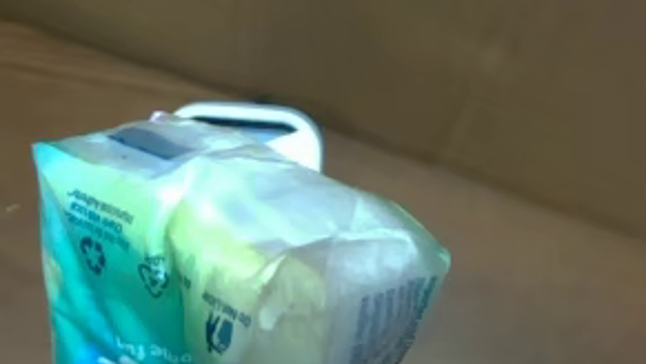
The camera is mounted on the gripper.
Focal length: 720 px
What depth does the camera see the point at (540,267) at, in centimetres? Answer in JSON.
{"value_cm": 46.6}
What distance separates the point at (489,34) from the camera, in centimetres? Answer in JSON.
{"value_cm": 39.1}
Less than 100 centimetres between the lens and the point at (433,94)? Answer in JSON.
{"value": true}
what is distance of the point at (622,27) to the camera
Use centimetres. Answer in JSON.
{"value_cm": 35.9}
Tell me the distance from the viewpoint to the point at (409,203). Use centimetres. Answer in JSON.
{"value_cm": 47.8}
Roughly how far is the point at (409,203) from the point at (622,27) in the actual scene, in centimetres? Answer in JSON.
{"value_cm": 17.3}
What's the camera depth reading for the point at (613,129), in centimetres? Answer in JSON.
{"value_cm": 41.7}
Could you estimate how far the point at (298,61) is from the camera, in centimetres? Answer in JSON.
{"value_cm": 46.3}
